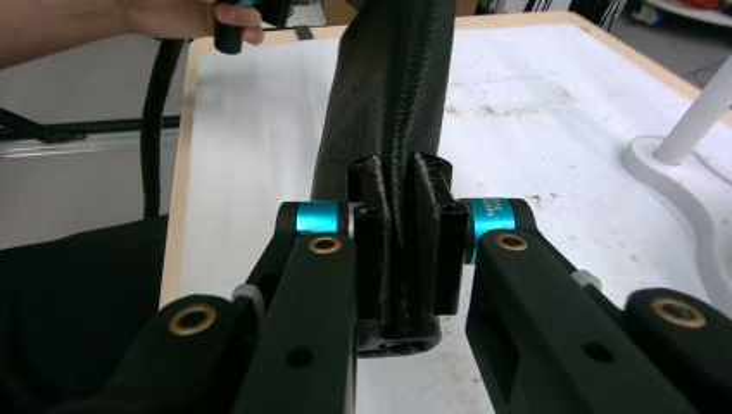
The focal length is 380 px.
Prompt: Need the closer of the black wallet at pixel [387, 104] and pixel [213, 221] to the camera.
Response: black wallet at pixel [387, 104]

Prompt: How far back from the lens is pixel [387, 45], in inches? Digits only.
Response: 5.0

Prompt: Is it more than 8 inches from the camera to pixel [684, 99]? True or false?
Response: True

